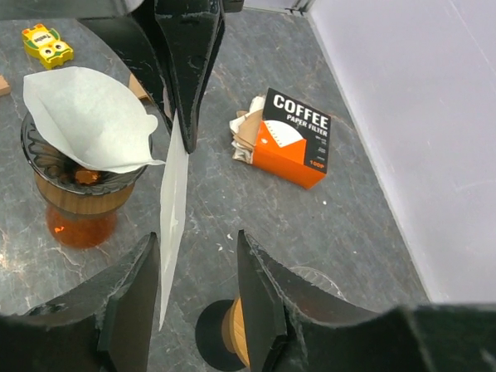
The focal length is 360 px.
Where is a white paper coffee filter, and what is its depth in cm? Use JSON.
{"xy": [94, 122], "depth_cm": 33.0}
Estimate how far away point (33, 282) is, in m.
0.431
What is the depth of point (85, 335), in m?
0.054
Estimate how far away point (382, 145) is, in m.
0.721
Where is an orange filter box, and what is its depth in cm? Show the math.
Position in the image: (289, 154)
Edges: (260, 126), (328, 156)
Span in pixels = sqrt((328 - 260)^2 + (156 - 126)^2) = 74 px
True span: about 12.7 cm
Depth = focal length * true span / span in pixels = 360 * 12.7 / 74 = 61.8 cm
